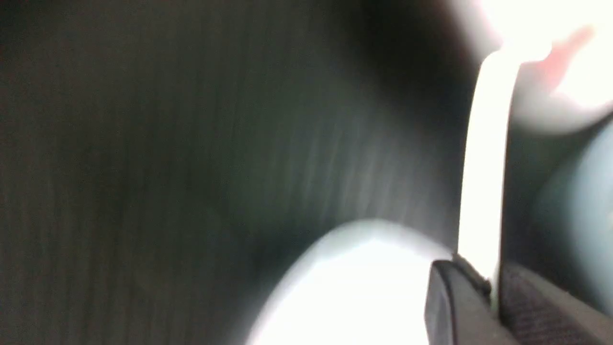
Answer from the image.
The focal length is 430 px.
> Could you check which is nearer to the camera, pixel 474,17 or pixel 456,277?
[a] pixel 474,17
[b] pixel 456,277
[b]
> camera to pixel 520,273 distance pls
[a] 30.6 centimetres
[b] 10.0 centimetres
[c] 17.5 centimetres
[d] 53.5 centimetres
[b]
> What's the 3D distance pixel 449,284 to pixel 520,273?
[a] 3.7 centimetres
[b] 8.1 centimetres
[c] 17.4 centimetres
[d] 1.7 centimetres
[d]
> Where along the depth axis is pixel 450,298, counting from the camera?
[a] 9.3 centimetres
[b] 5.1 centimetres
[a]
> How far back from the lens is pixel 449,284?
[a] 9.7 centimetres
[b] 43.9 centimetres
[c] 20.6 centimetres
[a]
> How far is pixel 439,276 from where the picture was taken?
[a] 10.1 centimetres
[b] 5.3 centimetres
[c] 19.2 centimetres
[a]
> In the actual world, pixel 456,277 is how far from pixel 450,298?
0.8 centimetres
